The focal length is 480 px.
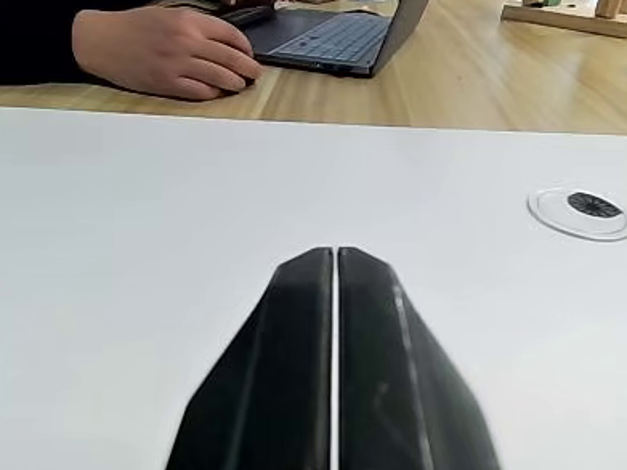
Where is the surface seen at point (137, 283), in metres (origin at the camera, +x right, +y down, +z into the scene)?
(-0.080, 0.022, 0.221)

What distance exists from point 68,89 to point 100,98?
0.137 ft

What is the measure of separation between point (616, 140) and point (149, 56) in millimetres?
380

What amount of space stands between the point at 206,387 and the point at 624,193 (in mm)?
318

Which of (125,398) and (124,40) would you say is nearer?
(125,398)

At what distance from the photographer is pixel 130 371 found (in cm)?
18.3

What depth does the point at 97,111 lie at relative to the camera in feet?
1.31

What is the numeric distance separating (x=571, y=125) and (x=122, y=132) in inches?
13.83

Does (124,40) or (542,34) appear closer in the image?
(124,40)

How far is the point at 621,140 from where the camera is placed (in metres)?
0.35

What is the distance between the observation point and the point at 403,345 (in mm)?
66

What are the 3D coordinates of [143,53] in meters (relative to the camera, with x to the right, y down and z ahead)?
(-0.147, -0.157, 0.414)

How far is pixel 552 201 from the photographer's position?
29.1 cm

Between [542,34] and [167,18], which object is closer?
[167,18]

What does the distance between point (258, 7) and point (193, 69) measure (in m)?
0.32

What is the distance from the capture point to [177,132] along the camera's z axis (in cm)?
34.8

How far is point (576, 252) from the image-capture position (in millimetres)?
252

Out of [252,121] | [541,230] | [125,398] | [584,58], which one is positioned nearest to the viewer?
[125,398]

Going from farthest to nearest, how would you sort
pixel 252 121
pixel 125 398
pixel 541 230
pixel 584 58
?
pixel 584 58 > pixel 252 121 > pixel 541 230 > pixel 125 398

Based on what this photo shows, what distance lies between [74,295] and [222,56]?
11.20 inches

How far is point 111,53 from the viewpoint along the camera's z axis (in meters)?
0.42

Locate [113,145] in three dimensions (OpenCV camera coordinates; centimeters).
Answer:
(-13.6, -6.1, 32.8)

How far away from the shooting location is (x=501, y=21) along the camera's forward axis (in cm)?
71.3
